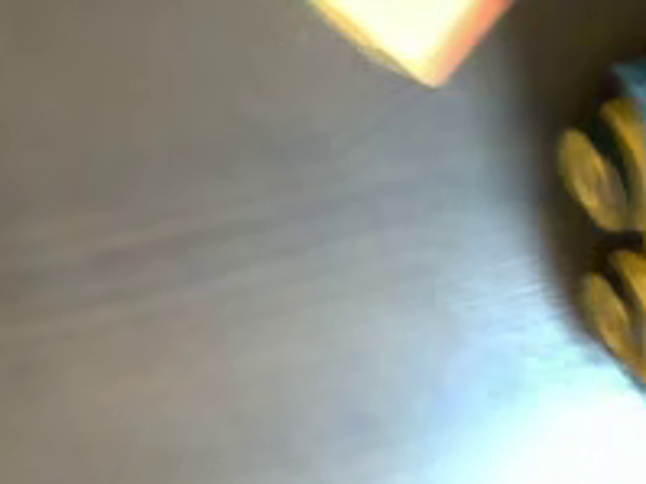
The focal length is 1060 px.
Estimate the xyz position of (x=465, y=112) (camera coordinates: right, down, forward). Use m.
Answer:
(0.039, -0.037, 0.299)

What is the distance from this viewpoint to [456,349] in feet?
1.048

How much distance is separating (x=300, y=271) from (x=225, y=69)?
62 mm

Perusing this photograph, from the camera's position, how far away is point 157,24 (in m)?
0.274

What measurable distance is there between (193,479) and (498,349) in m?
0.098

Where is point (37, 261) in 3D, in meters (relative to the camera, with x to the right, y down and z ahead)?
(-0.079, 0.005, 0.285)

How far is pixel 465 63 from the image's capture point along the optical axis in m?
0.295

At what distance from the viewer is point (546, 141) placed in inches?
12.08

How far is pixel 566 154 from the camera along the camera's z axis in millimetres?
305

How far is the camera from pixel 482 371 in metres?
0.323

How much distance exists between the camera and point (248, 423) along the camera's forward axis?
31.2cm

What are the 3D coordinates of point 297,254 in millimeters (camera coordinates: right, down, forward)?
(-8, 3, 301)

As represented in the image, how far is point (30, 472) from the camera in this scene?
0.302 metres

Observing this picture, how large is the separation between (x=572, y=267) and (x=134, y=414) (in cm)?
13.5

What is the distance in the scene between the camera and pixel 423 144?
0.982 feet
